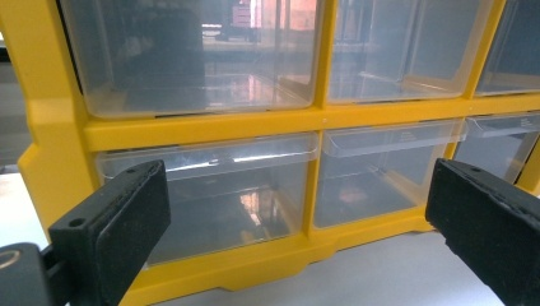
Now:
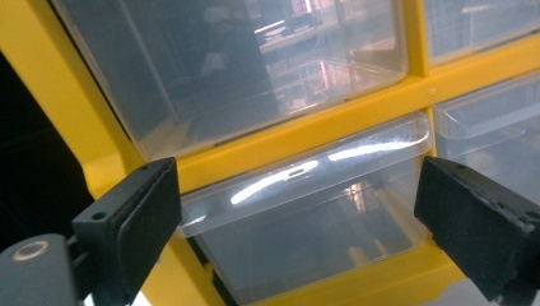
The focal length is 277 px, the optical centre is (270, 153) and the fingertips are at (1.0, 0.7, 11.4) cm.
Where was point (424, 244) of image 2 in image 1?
[298, 233]
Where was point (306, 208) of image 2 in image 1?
[212, 195]
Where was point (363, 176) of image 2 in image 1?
[267, 171]
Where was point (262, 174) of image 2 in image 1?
[192, 149]
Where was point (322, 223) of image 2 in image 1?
[223, 210]
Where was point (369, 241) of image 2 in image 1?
[259, 228]
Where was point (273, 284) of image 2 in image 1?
[172, 251]
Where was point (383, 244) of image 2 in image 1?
[269, 230]
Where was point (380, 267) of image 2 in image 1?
[260, 246]
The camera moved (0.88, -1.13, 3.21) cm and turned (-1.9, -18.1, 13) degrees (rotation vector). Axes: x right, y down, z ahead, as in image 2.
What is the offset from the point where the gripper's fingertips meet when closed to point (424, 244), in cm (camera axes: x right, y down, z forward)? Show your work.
Match in image 1: (298, 233)
Lens distortion: small
Corrected for the turn = (298, 233) rotated by (1.9, 18.1, -13) degrees = (410, 211)
Parallax in y = 211 - 244 = -33 px
Pixels from centre = 211 - 153 = 58 px
Depth = (focal length * move down - pixels from centre * move ahead) / parallax = (277 * (-1.13) - 58 * 3.21) / (-33) = (-313.01 - 186.18) / (-33) = -499.19 / (-33) = 15.1 cm
Right of the camera = (x - centre x) * depth / focal length = (424 - 270) * 15.1 / 277 = 8.4 cm
Down from the camera = (y - centre y) * depth / focal length = (244 - 153) * 15.1 / 277 = 5.0 cm
Offset = (right, down, depth) - fingertips = (8.4, 5.0, 15.1) - (1.0, 0.7, 11.4) = (7.4, 4.3, 3.7) cm
Between the fingers? no
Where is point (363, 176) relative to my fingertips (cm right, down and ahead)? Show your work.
Match in image 1: (267, 171)
Lens distortion: small
Corrected for the turn = (267, 171) rotated by (1.9, 18.1, -13) degrees = (360, 152)
Parallax in y = 152 - 176 = -24 px
Pixels from centre = 152 - 153 = -1 px
Depth = (focal length * move down - pixels from centre * move ahead) / parallax = (277 * (-1.13) - (-1) * 3.21) / (-24) = (-313.01 - (-3.21)) / (-24) = -309.8 / (-24) = 12.9 cm
Right of the camera = (x - centre x) * depth / focal length = (363 - 270) * 12.9 / 277 = 4.3 cm
Down from the camera = (y - centre y) * depth / focal length = (176 - 153) * 12.9 / 277 = 1.1 cm
Offset = (right, down, depth) - fingertips = (4.3, 1.1, 12.9) - (1.0, 0.7, 11.4) = (3.3, 0.4, 1.5) cm
Between the fingers? maybe
